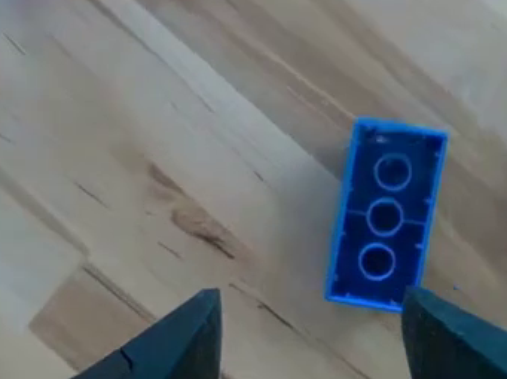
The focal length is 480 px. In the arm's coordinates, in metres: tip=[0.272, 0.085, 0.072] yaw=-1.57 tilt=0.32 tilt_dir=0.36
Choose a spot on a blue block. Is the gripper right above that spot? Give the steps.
Blue block: pixel (397, 150)
Going straight down, the gripper lands at: (324, 267)
Error right in the image ≈ 0.025 m
Error up in the image ≈ 0.042 m
Image right, in the arm's axes = (cos(yaw), sin(yaw)) = (cos(-1.57), sin(-1.57)) = (0.001, -1.000)
Image up, in the arm's axes = (-sin(yaw), cos(yaw)) = (1.000, 0.001)
Move = error right · image right + error up · image up = 0.025 · (0.001, -1.000) + 0.042 · (1.000, 0.001) = (0.042, -0.025) m
New position = tip + move = (0.272, 0.085) + (0.042, -0.025) = (0.314, 0.060) m
Length of the move = √(0.042² + (-0.025)²) = 0.049 m
Lined up (within 0.02 m)? 0.049 ≥ 0.02, so no
